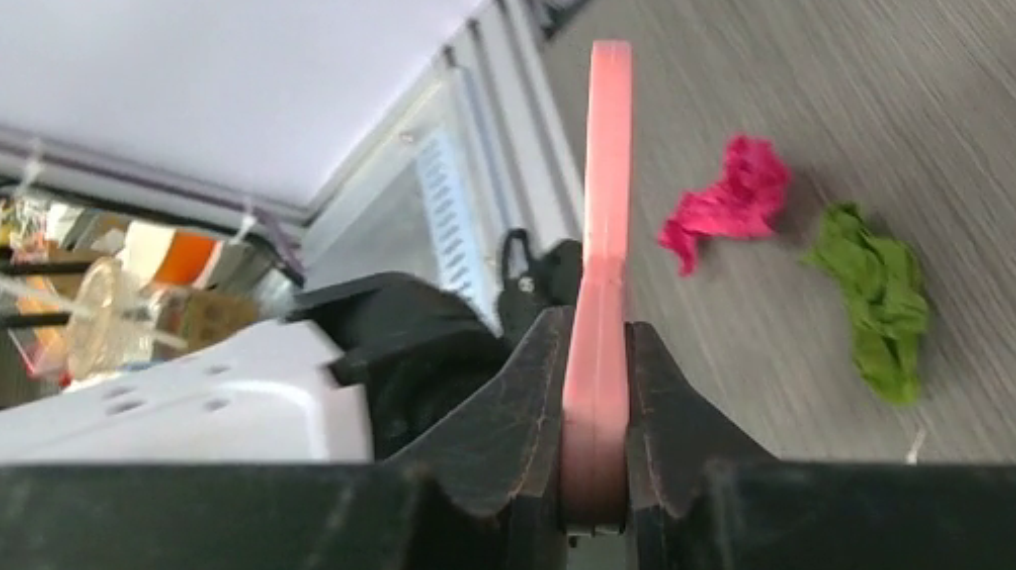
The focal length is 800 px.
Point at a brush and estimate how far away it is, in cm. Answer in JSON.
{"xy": [608, 201], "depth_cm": 16.4}
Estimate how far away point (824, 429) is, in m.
0.32
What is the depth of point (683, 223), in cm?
37.2
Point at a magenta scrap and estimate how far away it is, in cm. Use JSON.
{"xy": [727, 201], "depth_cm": 35.7}
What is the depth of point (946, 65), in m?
0.32
